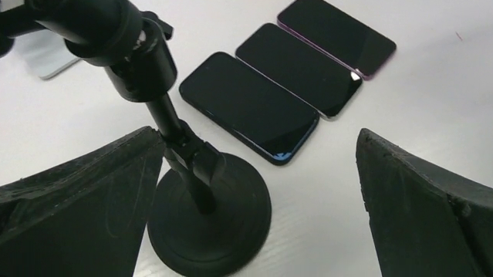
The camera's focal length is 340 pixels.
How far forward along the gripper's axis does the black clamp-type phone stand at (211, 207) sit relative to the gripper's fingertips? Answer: 0.026 m.
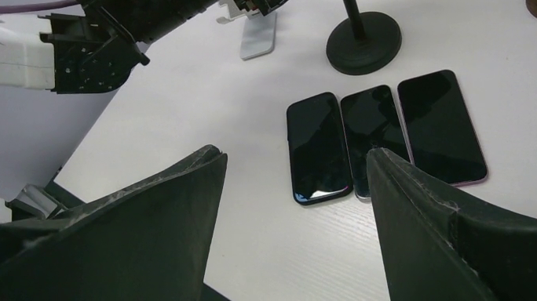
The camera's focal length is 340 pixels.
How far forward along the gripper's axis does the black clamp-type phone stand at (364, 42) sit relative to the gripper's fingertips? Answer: 0.307 m.
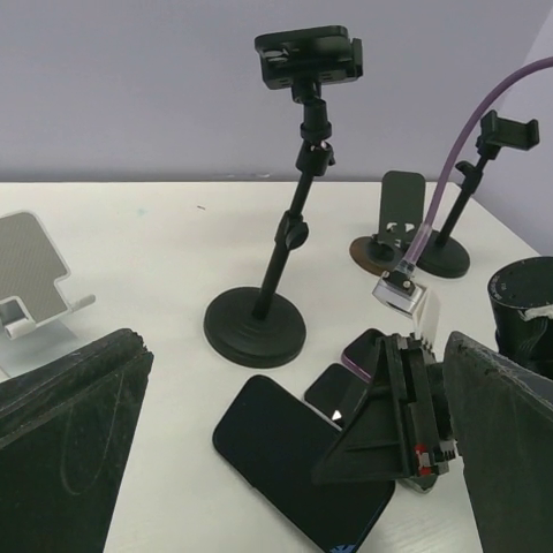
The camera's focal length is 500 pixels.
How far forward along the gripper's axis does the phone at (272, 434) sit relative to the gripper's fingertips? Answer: 0.079 m.
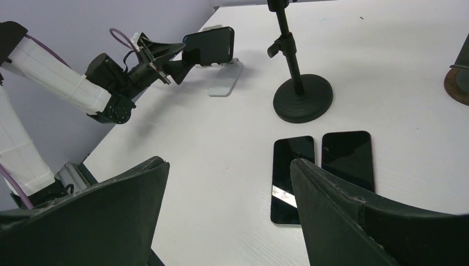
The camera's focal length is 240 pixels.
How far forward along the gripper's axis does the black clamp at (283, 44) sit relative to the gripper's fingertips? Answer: 0.243 m.
